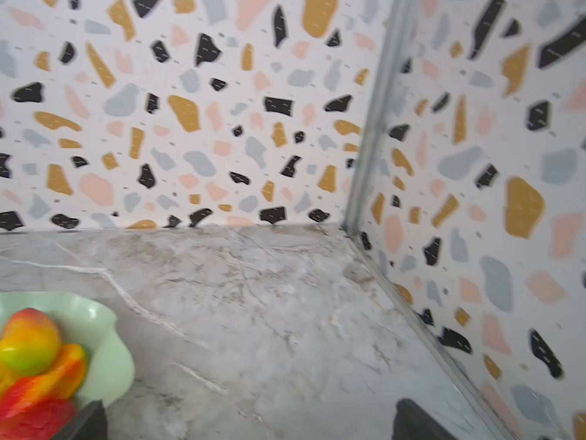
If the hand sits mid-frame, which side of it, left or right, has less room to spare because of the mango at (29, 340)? Left
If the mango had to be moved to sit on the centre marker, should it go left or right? Right
